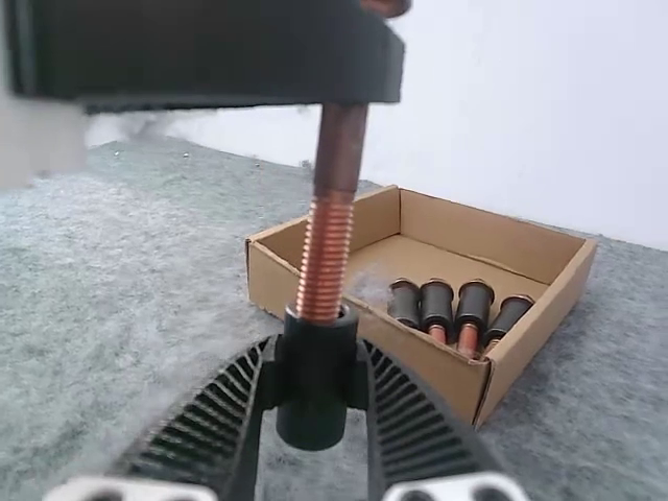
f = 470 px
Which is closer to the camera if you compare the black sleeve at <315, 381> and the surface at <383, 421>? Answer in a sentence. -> Weighing the black sleeve at <315, 381> against the surface at <383, 421> for camera distance, the nearer is the surface at <383, 421>.
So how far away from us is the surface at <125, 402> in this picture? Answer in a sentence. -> The distance from the camera to the surface at <125, 402> is 20.6 centimeters.
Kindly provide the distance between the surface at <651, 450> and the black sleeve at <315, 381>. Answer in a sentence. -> The actual distance between the surface at <651, 450> and the black sleeve at <315, 381> is close to 16.0 centimeters.
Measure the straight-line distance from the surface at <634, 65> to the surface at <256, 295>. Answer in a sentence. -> The distance separating the surface at <634, 65> and the surface at <256, 295> is roughly 31.1 centimeters.
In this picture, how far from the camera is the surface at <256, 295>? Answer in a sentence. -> The distance from the camera to the surface at <256, 295> is 26.9 centimeters.
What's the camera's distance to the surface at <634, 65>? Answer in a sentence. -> From where the picture was taken, the surface at <634, 65> is about 33.7 centimeters away.
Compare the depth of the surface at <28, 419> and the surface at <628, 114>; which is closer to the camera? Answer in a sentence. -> Checking the surface at <28, 419> against the surface at <628, 114>, the one with less depth is the surface at <28, 419>.
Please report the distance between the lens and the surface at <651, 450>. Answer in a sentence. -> The surface at <651, 450> is at a depth of 19.1 centimeters.
